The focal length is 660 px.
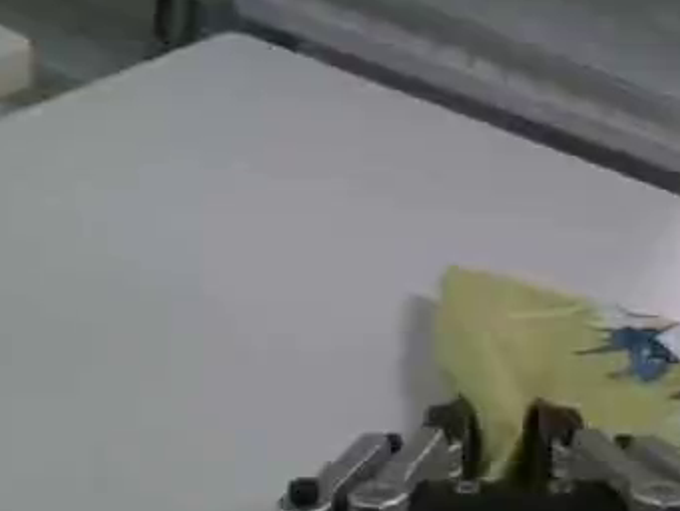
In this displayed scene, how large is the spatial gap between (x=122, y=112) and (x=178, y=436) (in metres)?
0.202

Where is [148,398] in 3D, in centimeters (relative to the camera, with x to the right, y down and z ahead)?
(-5.0, 3.9, 18.9)

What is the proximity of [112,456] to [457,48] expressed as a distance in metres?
0.916

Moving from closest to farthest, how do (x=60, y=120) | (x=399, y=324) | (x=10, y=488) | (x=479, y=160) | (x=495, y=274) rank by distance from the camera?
(x=10, y=488) → (x=399, y=324) → (x=495, y=274) → (x=60, y=120) → (x=479, y=160)

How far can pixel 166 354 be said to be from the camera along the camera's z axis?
205 millimetres

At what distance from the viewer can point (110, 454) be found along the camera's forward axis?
172mm

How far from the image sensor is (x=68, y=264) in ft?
0.755

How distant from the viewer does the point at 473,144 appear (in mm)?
422

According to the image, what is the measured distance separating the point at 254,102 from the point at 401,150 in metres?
0.087

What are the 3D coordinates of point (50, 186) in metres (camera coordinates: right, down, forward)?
(-0.105, -0.026, 0.268)

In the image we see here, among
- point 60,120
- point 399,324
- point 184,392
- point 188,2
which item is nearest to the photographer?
point 184,392

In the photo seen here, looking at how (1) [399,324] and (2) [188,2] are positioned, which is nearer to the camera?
(1) [399,324]

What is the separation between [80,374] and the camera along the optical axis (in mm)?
192

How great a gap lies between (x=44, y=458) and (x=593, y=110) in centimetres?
91.2

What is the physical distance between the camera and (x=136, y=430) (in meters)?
0.180

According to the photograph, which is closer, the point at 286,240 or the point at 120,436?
the point at 120,436

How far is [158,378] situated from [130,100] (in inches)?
7.69

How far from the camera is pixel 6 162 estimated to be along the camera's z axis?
0.898 feet

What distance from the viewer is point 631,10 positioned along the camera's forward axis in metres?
1.084

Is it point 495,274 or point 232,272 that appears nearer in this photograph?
point 232,272

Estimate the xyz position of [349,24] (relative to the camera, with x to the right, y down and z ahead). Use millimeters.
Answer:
(18, -330, 956)

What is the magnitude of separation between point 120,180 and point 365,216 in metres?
0.102

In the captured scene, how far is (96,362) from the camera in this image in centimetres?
19.7
